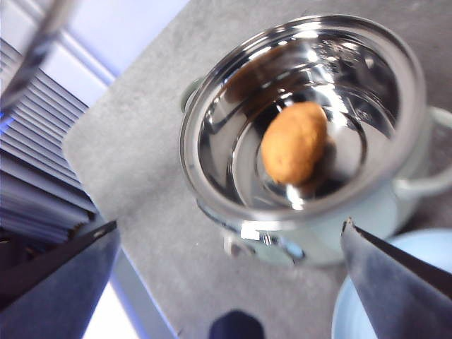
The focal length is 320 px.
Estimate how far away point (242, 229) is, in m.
0.275
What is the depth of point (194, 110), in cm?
36.9
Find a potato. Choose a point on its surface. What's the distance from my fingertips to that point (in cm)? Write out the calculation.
Where the fingertips would meet: pixel (231, 229), depth ≈ 13.4 cm
Potato: pixel (293, 141), depth ≈ 32.2 cm
Ahead = object depth - fingertip depth = 32.2 - 13.4 = 18.8 cm
Right of the fingertips ≈ 6.3 cm
Down from the fingertips ≈ -5.3 cm
Straight-line distance = sqrt(ahead^2 + right^2 + down^2) = sqrt(18.8^2 + 6.3^2 + (-5.3)^2) = 20.5 cm
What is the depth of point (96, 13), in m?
1.205
